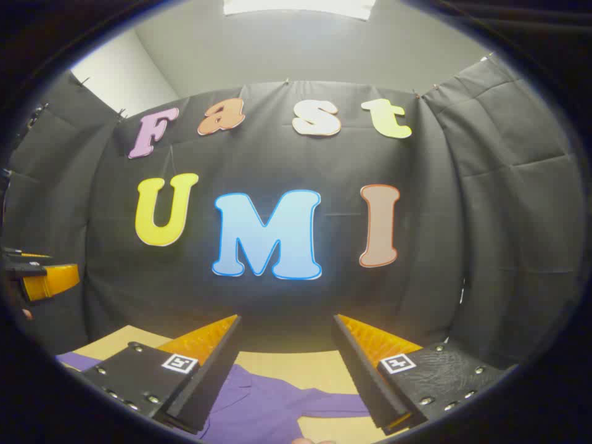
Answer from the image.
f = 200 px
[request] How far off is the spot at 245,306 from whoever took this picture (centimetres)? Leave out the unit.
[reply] 60.4
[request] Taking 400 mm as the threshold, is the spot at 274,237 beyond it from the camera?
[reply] yes
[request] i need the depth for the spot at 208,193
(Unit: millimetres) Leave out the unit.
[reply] 675
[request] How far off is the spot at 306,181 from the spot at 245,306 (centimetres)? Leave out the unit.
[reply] 54.4
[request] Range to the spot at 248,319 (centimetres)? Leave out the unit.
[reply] 60.2
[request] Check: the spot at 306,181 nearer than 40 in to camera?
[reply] yes
